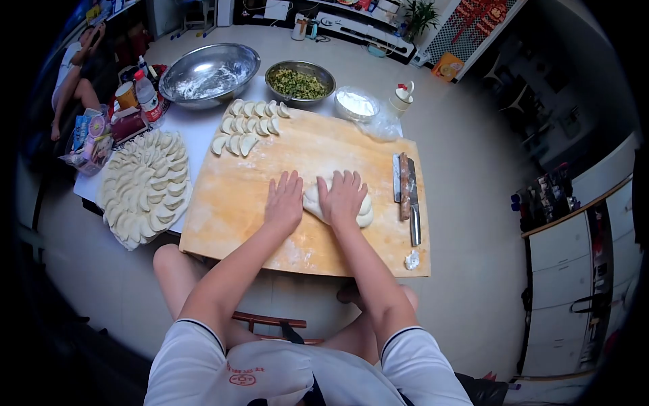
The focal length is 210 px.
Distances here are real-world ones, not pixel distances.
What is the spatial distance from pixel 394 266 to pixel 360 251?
0.601 ft

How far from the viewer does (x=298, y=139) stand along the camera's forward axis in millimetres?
600

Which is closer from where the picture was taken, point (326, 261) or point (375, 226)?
point (326, 261)

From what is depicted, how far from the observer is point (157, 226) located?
39.3 centimetres

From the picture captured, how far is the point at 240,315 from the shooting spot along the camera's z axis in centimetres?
69.9

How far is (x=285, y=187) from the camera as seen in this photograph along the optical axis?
0.510 m

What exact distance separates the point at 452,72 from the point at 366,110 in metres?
2.478

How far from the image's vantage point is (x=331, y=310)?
0.840m

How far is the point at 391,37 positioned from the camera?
1.692m

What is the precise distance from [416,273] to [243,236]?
46.9cm

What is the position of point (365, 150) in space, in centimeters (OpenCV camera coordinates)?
(10.6, -14.8, 65.0)

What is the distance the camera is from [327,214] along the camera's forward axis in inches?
18.28

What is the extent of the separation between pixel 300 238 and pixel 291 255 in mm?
47

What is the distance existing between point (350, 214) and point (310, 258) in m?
0.144

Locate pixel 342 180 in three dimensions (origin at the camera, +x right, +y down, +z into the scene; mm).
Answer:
(22, -38, 490)

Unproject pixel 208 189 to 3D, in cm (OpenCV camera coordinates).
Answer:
(-31.6, -1.8, 45.8)

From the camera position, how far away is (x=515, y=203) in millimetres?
1733

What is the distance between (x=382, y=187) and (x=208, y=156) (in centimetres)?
51.0

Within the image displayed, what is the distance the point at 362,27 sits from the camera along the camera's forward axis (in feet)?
5.193
